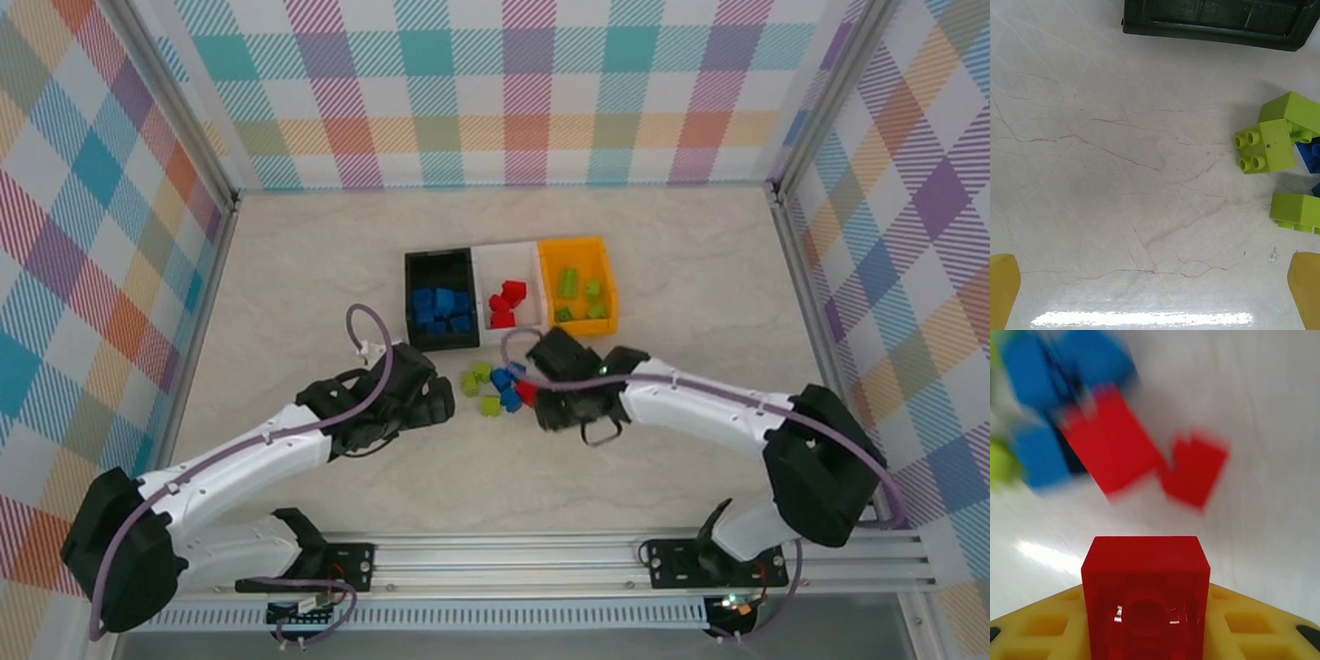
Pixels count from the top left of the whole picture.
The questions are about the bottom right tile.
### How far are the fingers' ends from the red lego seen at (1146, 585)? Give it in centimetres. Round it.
Roughly 3 centimetres

